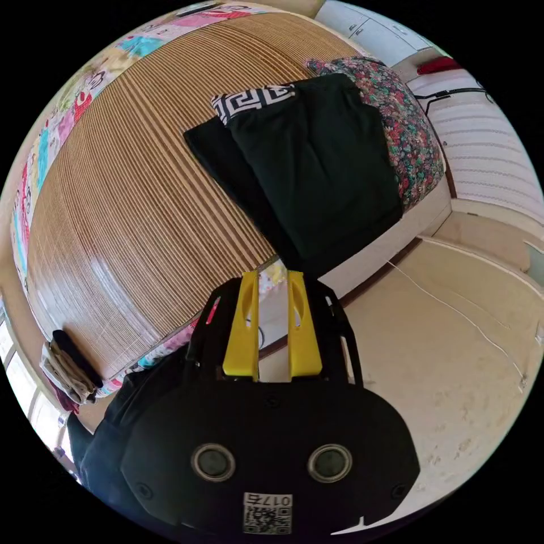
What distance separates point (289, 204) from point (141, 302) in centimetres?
30.4

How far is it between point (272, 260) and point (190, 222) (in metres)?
0.139

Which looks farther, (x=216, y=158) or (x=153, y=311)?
(x=153, y=311)

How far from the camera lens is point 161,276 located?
22.5 centimetres

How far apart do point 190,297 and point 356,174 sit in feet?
1.062

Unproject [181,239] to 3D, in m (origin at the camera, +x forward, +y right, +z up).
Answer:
(0.215, -0.136, 0.057)

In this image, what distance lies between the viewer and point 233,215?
216mm

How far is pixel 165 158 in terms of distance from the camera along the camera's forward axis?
0.553 feet

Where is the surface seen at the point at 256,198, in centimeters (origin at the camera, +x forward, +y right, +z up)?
(19.0, -1.8, 10.1)

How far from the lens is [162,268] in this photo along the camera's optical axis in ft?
0.727

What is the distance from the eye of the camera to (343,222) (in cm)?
20.8

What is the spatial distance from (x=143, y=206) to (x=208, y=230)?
12.1 centimetres

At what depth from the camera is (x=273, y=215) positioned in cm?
20.1

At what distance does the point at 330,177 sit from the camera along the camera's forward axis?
180 mm

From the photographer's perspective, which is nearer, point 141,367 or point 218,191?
point 218,191

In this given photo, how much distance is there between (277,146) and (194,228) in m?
0.163

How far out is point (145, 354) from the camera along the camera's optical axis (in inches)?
10.47

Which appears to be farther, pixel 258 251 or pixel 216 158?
pixel 258 251

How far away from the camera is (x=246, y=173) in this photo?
17.6 cm

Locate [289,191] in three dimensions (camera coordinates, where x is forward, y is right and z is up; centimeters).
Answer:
(18.6, 2.5, 10.9)

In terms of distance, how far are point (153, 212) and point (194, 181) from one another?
0.267 ft
